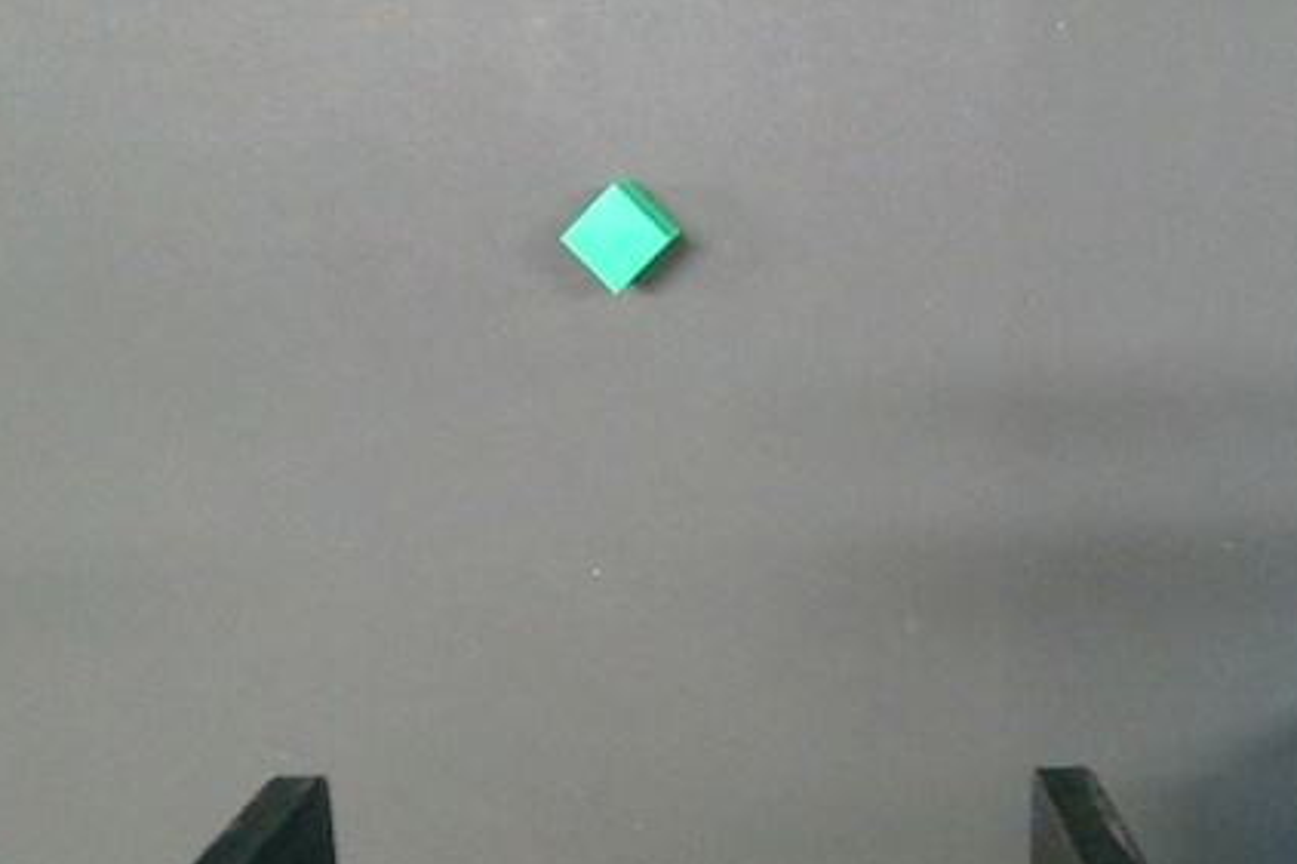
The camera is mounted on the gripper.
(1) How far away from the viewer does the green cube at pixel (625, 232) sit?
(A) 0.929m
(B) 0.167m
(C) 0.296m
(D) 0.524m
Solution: (D)
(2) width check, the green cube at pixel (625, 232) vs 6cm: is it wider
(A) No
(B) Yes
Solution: (A)
